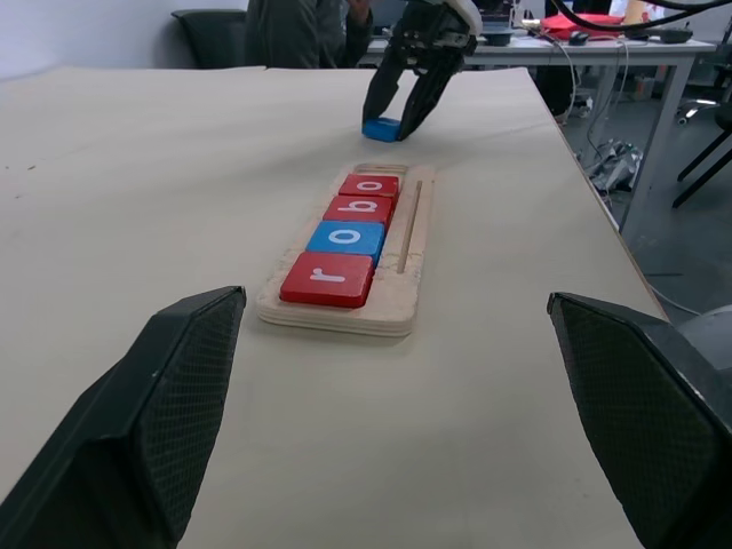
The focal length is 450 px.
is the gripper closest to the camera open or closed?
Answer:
open, jaws wide apart
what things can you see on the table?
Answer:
a wooden tray, letter tiles, a blue block
Give me the range from the camera to the spot at x=203, y=442. (Unit: cm) Round it.
Answer:
about 8 centimetres
Estimate the camera's range to the tray seen at x=395, y=307. (Unit: cm) Round it.
Answer:
about 16 centimetres
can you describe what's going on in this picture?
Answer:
a wooden tray holding a row of red and blue letter tiles sits on a pale table. across the table, another robot gripper is at a blue block. there's a person and a cluttered desk in the background.
